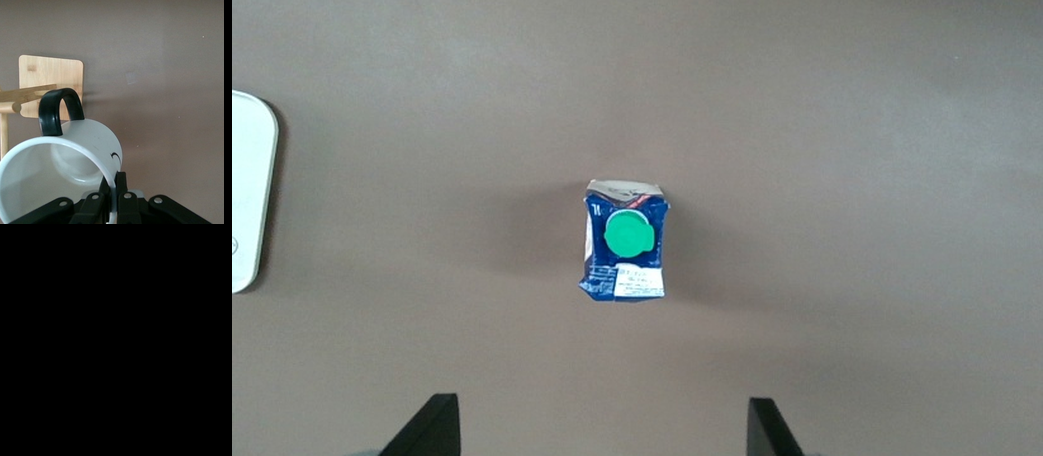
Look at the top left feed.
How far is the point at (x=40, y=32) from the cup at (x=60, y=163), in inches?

14.8

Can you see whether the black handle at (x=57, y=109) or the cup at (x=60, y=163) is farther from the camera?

cup

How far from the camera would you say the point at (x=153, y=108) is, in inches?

19.4

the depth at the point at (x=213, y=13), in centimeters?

43.9

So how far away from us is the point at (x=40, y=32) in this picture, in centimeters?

46.4

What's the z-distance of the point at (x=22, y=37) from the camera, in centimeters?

46.8

